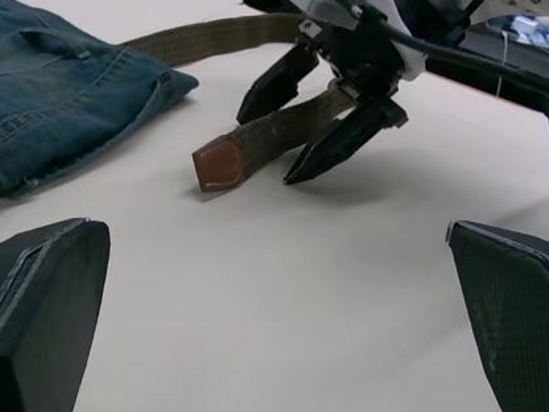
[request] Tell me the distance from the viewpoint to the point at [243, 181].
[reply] 326 mm
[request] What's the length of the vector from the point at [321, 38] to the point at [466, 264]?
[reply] 271 mm
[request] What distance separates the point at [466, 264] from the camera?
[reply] 98 mm
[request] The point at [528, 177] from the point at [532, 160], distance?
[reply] 46 mm
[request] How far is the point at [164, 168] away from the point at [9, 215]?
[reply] 97 mm
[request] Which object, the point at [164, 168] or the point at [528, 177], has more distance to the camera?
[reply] the point at [528, 177]
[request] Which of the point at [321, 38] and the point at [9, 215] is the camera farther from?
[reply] the point at [321, 38]
